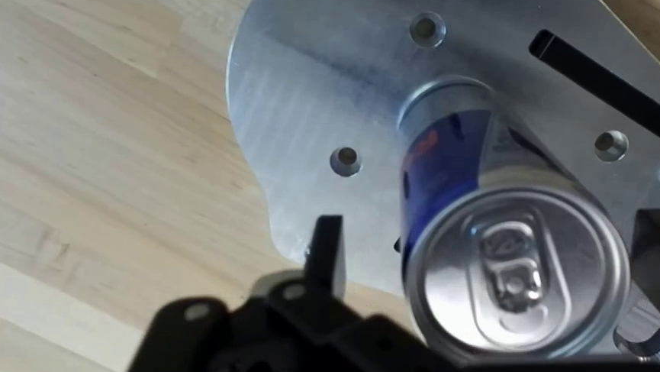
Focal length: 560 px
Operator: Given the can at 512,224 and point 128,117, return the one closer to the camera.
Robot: The can at 512,224
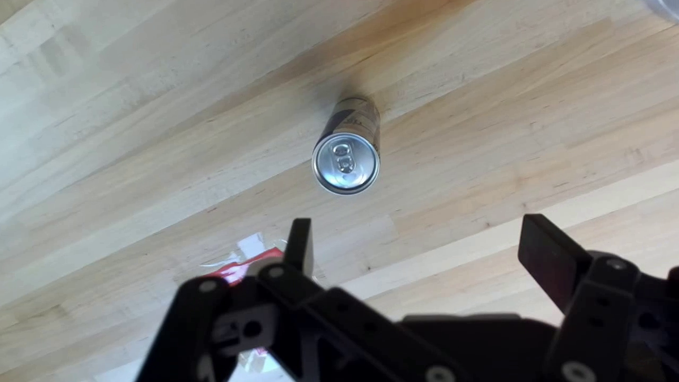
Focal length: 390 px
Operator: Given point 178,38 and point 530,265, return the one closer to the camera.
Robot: Point 530,265
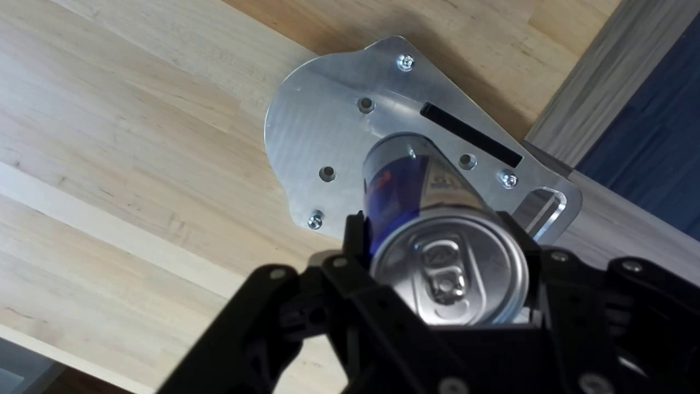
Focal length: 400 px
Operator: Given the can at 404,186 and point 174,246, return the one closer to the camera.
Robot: The can at 404,186
